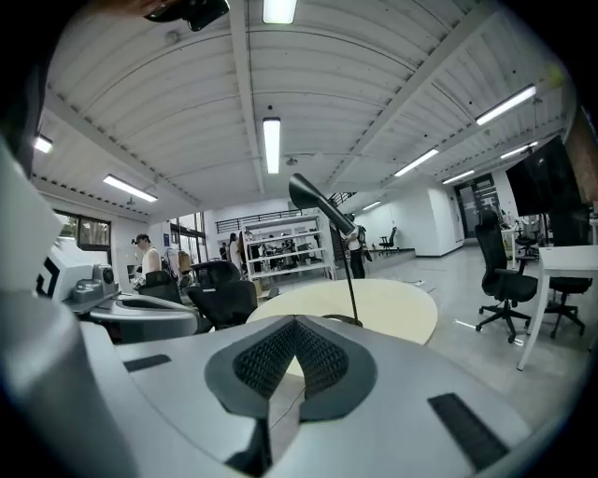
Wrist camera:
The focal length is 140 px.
Need depth of pixel (328, 148) from the camera. (in m) -> 2.47 m
Depth to pixel (375, 319), please. (in m) -> 0.53 m
From the camera's point of view, is pixel (227, 126) or pixel (349, 184) farther away? -> pixel (349, 184)
I need the actual distance from pixel (375, 319) to pixel (349, 184), not the on-screen one. (in m) -> 4.50 m
